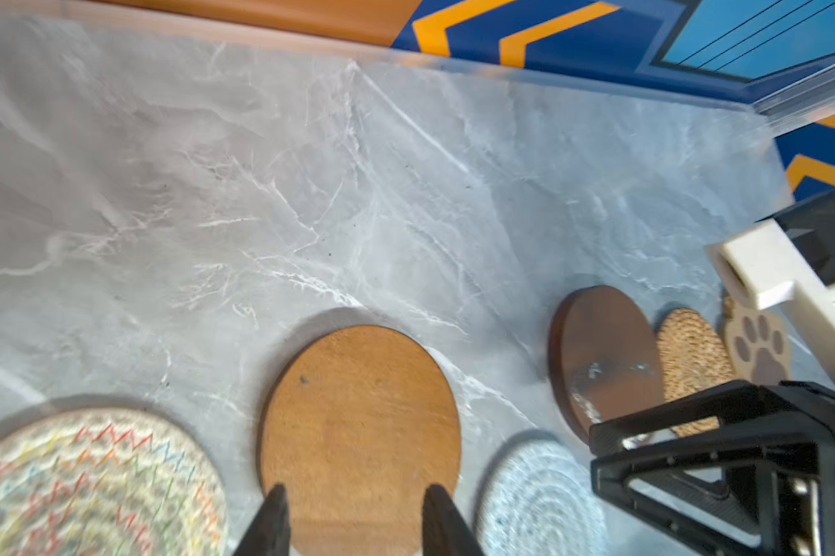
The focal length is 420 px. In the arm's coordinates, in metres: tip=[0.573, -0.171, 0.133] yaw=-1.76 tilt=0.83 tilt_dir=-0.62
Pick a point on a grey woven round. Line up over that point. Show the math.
Grey woven round: pixel (542, 534)
Spot straight below the gripper: (247, 454)
Offset right in the picture ≈ 0.179 m
Offset up in the picture ≈ -0.051 m
Picture right, in the arm's axes = (cos(yaw), sin(yaw)) = (cos(-1.76), sin(-1.76)) = (-0.188, -0.982)
Picture up, in the arm's axes = (-sin(yaw), cos(yaw)) = (0.982, -0.188)
Move = offset right · picture right + offset up · picture up = 0.179 · (-0.188, -0.982) + (-0.051) · (0.982, -0.188) = (-0.084, -0.166) m
Goal = tip + move = (0.573, -0.171) + (-0.084, -0.166) = (0.489, -0.337) m
Length of the move = √((-0.084)² + (-0.166)²) = 0.186 m
Lined up before moving (within 0.02 m)? 0.186 ≥ 0.02, so no
